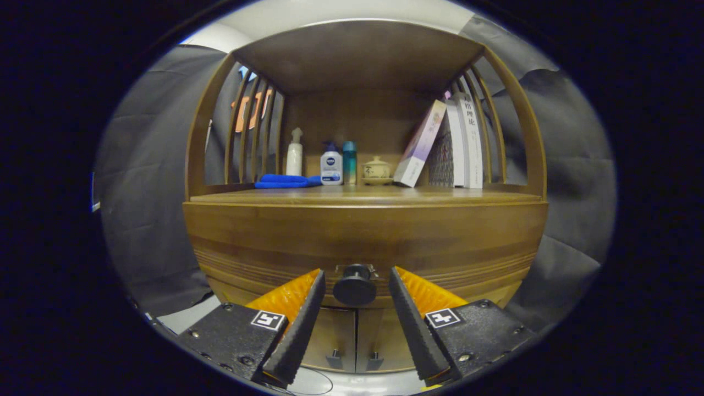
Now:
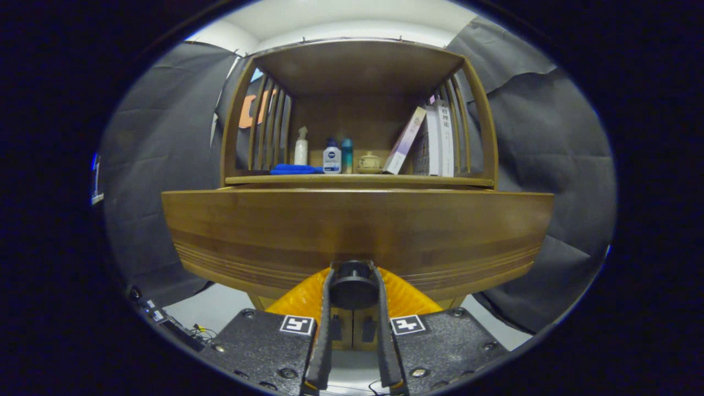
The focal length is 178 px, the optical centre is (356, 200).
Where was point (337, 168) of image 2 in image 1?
[338, 178]
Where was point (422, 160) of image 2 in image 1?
[442, 167]
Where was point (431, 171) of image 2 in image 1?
[456, 181]
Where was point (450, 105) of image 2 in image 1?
[473, 99]
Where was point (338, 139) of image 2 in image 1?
[338, 142]
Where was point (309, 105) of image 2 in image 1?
[304, 104]
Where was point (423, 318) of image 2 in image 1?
on the gripper
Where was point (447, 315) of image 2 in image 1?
on the gripper
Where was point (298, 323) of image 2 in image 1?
on the gripper
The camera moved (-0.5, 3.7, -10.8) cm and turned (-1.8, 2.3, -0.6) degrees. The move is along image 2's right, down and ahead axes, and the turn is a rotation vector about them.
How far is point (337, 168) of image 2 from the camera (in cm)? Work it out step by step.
Match in image 1: (338, 178)
Lens distortion: small
Without the rotation = (338, 178) rotated by (1.8, -2.3, 0.6) degrees = (331, 172)
Parallax in x = 331 - 337 = -6 px, too small to triangulate
Depth by eye ≈ 58.1 cm
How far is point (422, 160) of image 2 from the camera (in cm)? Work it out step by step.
Match in image 1: (442, 167)
Lens distortion: too large to triangulate
Depth by eye ≈ 50.3 cm
